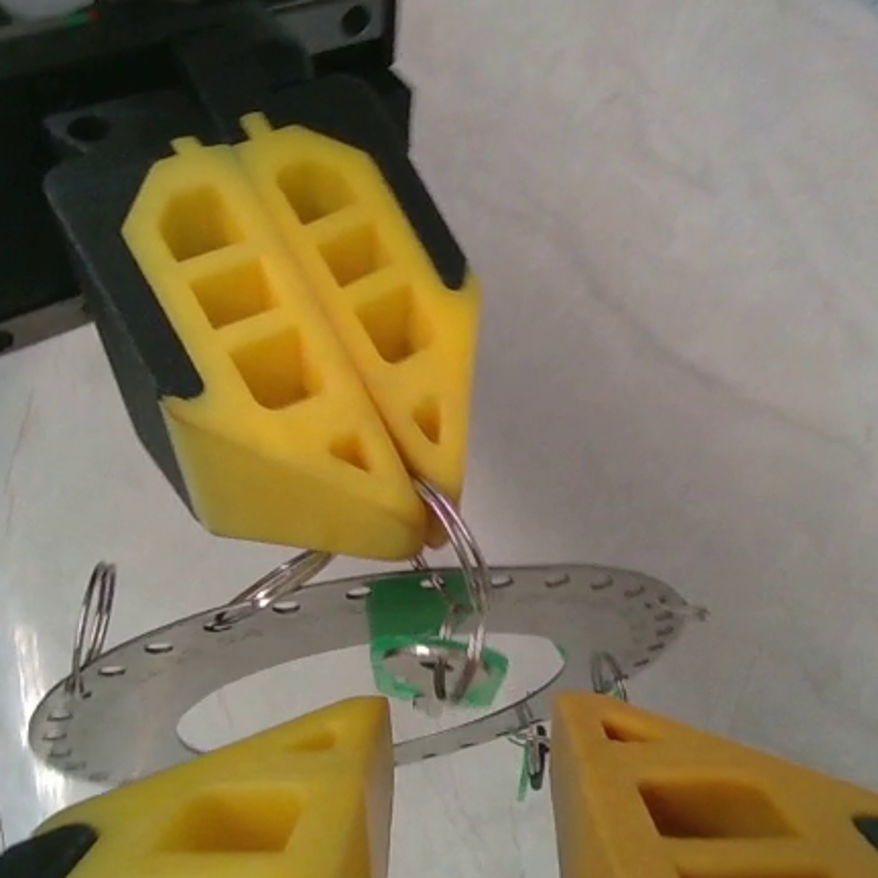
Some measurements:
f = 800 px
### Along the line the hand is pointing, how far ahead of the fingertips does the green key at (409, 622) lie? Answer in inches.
roughly 1.1 in

